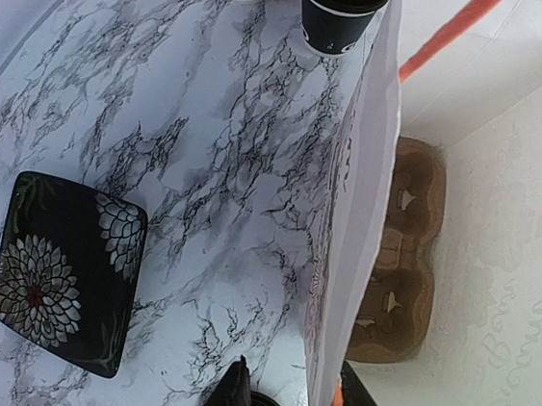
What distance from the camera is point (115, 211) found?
0.310 m

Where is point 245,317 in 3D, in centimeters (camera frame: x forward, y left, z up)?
(31.6, 2.7, -11.5)

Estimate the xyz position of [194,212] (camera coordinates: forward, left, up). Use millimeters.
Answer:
(328, 78, -9)

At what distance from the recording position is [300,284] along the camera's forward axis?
31.9 centimetres

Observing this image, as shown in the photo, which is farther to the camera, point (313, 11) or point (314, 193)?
point (314, 193)

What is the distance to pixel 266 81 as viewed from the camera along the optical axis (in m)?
0.345

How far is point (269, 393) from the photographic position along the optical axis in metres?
0.305

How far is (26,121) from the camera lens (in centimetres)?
34.3

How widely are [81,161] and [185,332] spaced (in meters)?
0.227

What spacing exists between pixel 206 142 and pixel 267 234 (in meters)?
0.115

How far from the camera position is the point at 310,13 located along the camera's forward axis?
27.3 cm

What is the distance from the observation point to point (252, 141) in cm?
33.7

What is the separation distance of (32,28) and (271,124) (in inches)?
16.56

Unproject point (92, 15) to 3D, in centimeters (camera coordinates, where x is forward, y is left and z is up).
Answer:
(36.2, 25.5, 26.4)

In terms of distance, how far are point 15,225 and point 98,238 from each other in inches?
4.81

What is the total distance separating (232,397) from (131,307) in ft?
0.870

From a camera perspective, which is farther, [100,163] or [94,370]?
[100,163]

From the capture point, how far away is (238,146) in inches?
13.24

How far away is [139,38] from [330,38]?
0.781 feet

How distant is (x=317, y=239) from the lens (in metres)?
0.324

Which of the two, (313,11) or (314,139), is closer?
(313,11)
